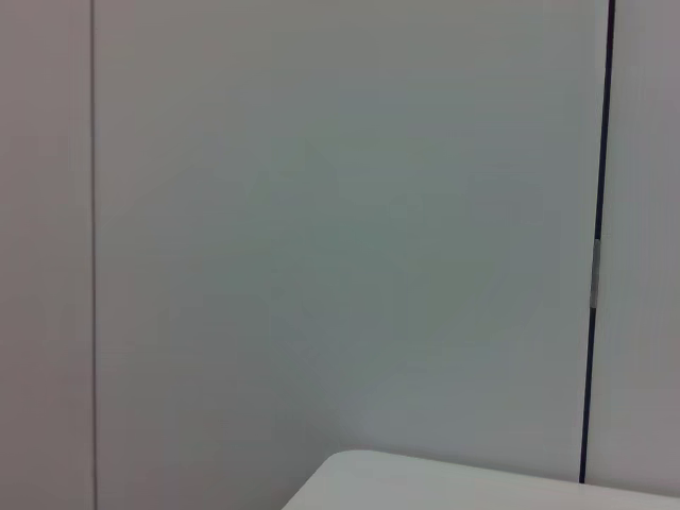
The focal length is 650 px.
What's the straight distance from the pale wall panel located at (340,213) over to pixel (457,258)? Tell me briefly. Answer: About 9.2 cm, straight-line.
Kindly provide the distance between pixel (676,346) and the desk located at (446,483). Tell me briefly. Answer: It's about 18.3 cm.
In this image, is the pale wall panel located at (340,213) over 110 cm away from the camera? Answer: no
